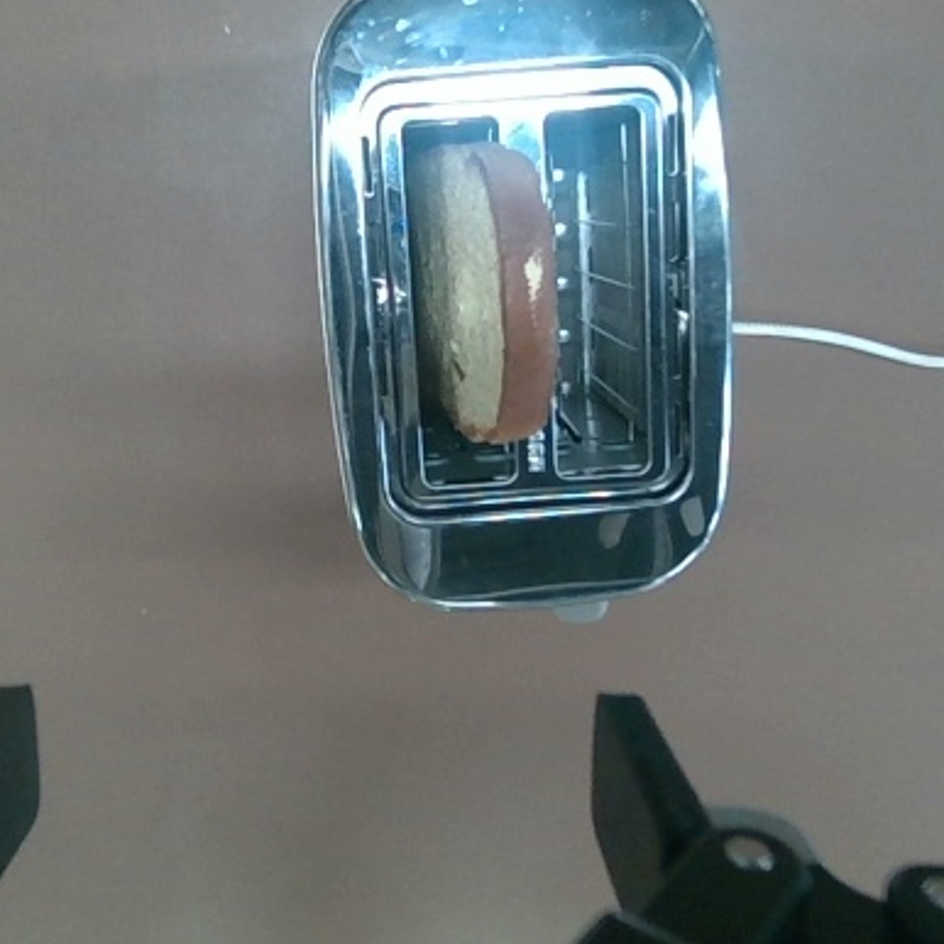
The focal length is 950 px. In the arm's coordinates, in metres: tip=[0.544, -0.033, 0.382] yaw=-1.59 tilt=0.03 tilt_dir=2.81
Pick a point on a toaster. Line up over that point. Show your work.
Toaster: pixel (573, 59)
Spot straight below the gripper: (359, 446)
Error right in the image ≈ 0.079 m
Error up in the image ≈ 0.144 m
Image right, in the arm's axes = (cos(yaw), sin(yaw)) = (cos(-1.59), sin(-1.59)) = (-0.019, -1.000)
Image up, in the arm's axes = (-sin(yaw), cos(yaw)) = (1.000, -0.019)
Move = error right × image right + error up × image up = 0.079 × (-0.019, -1.000) + 0.144 × (1.000, -0.019) = (0.142, -0.082) m
Target = tip + move = (0.544, -0.033) + (0.142, -0.082) = (0.686, -0.115) m
Length of the move = √(0.142² + (-0.082)²) = 0.164 m
Already lined up (within 0.02 m)? 0.164 ≥ 0.02, so no
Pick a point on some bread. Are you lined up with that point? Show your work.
Bread: pixel (483, 231)
Spot straight below the gripper: (359, 446)
Error right in the image ≈ 0.043 m
Error up in the image ≈ 0.083 m
Image right, in the arm's axes = (cos(yaw), sin(yaw)) = (cos(-1.59), sin(-1.59)) = (-0.019, -1.000)
Image up, in the arm's axes = (-sin(yaw), cos(yaw)) = (1.000, -0.019)
Move = error right × image right + error up × image up = 0.043 × (-0.019, -1.000) + 0.083 × (1.000, -0.019) = (0.082, -0.045) m
Target = tip + move = (0.544, -0.033) + (0.082, -0.045) = (0.626, -0.078) m
Length of the move = √(0.082² + (-0.045)²) = 0.094 m
Lined up (within 0.02 m)? 0.094 ≥ 0.02, so no
